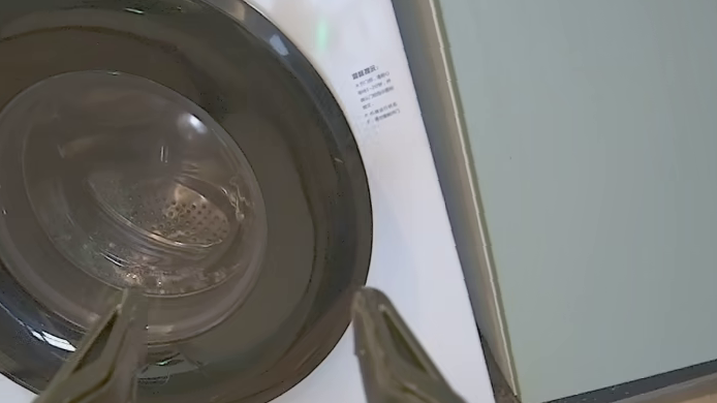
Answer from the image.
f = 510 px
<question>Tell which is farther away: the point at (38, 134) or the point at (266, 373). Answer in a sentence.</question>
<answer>Out of the point at (38, 134) and the point at (266, 373), the one further from the camera is the point at (266, 373).</answer>
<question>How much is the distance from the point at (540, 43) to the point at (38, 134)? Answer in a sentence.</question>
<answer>Taking depth into account, the point at (540, 43) and the point at (38, 134) are 0.479 metres apart.</answer>
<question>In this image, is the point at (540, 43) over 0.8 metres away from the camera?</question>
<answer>no</answer>
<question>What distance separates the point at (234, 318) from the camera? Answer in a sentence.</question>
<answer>The camera is separated from the point at (234, 318) by 0.539 metres.</answer>
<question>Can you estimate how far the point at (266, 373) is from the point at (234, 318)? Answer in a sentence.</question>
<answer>The distance from the point at (234, 318) to the point at (266, 373) is 0.070 metres.</answer>
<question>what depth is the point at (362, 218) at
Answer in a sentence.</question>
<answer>The point at (362, 218) appears at a camera distance of 0.479 metres.</answer>
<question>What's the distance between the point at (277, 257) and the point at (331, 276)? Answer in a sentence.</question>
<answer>The distance separating the point at (277, 257) and the point at (331, 276) is roughly 0.057 metres.</answer>
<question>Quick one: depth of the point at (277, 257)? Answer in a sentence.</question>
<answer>Relative to the camera, the point at (277, 257) sits at a depth of 0.511 metres.</answer>
